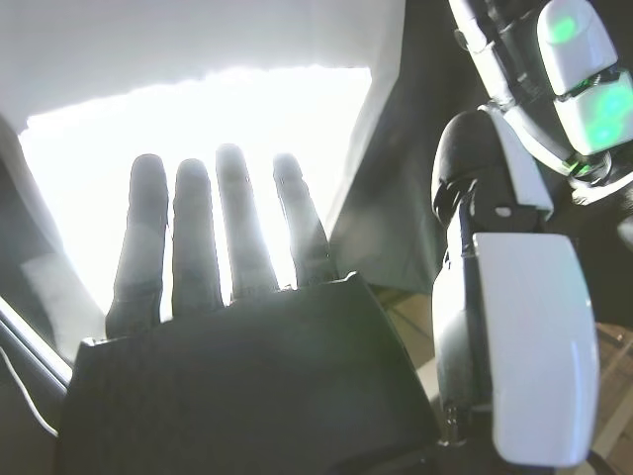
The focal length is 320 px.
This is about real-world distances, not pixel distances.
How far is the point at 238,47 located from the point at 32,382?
14.78 inches

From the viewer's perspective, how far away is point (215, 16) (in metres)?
0.282

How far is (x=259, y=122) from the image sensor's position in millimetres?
357

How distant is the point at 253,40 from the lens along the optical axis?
311 mm

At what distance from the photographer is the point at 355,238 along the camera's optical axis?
61.2cm

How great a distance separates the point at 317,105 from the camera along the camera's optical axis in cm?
39.1

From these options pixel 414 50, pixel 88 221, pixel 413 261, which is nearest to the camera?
pixel 88 221

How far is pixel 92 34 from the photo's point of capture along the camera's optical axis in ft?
0.776

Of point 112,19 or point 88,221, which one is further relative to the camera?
point 88,221

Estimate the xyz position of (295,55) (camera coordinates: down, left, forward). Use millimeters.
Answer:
(-222, 26, 345)

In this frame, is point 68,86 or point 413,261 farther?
point 413,261

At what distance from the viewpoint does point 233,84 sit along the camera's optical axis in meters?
0.320

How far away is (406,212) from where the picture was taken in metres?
0.633

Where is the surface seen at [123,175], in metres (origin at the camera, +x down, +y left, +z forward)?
(-0.080, 0.198, 0.313)

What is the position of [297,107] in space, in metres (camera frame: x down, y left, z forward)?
(-0.177, 0.026, 0.376)

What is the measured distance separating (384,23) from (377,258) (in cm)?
40.3

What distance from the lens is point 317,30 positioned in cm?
34.8

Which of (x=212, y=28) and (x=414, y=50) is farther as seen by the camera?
(x=414, y=50)

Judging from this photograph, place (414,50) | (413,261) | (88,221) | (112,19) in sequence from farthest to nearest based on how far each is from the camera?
1. (413,261)
2. (414,50)
3. (88,221)
4. (112,19)

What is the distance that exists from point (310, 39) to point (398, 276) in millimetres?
488

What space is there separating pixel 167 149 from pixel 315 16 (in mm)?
219

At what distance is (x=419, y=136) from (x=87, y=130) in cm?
50.1

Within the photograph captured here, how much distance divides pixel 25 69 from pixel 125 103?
0.072m
